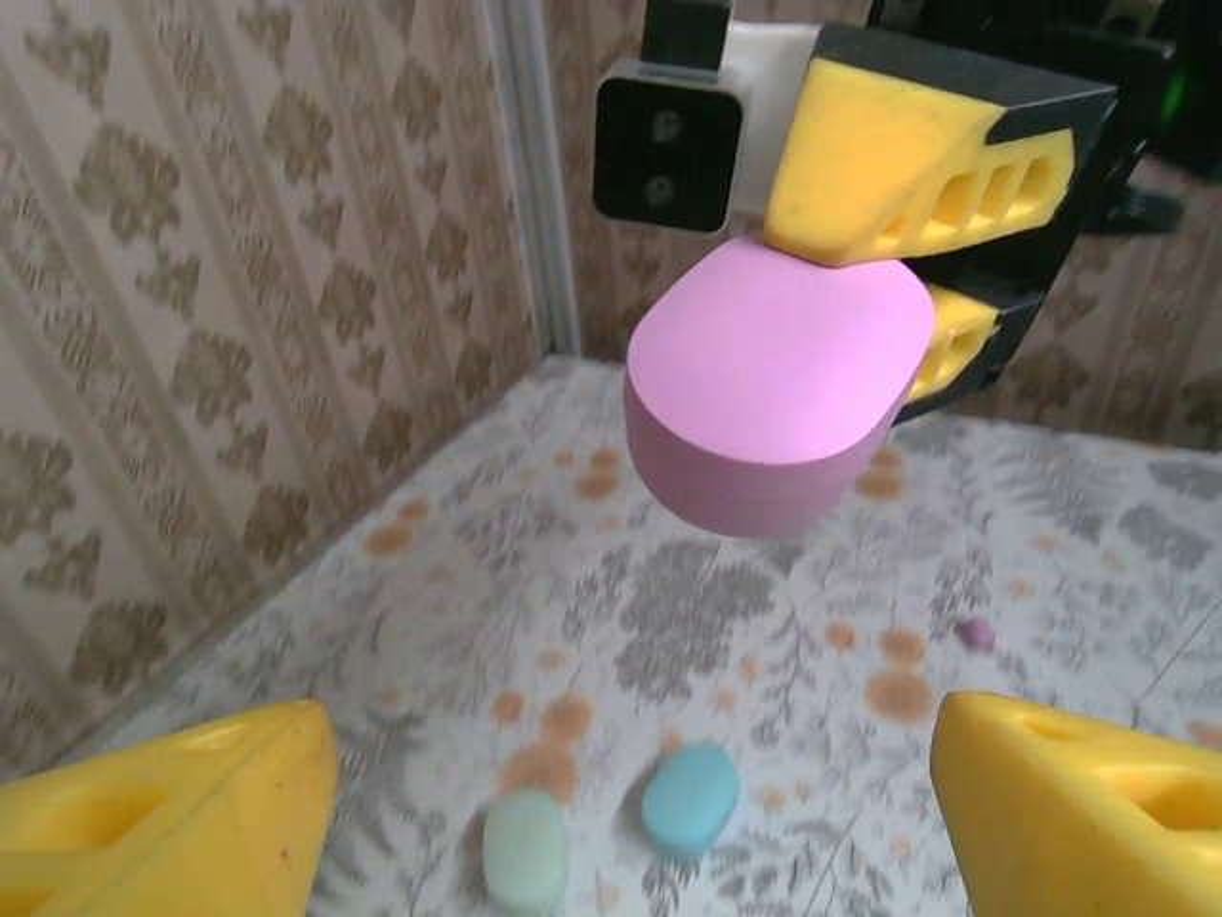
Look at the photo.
[request] What's the z-distance of the case from the camera? Use a full sentence.
[reply] The case sits 10.5 cm from the camera.
[request] How wide do my fingers need to spread to hold the case? Use a full sentence.
[reply] The breadth of the case is about 4.0 cm.
